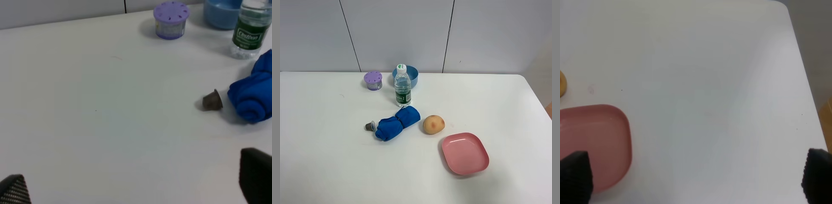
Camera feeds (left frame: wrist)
Estimate the capsule at column 211, row 100's real width, not how big it looks in the image. Report lengths in inches.

Approx. 1.3 inches.

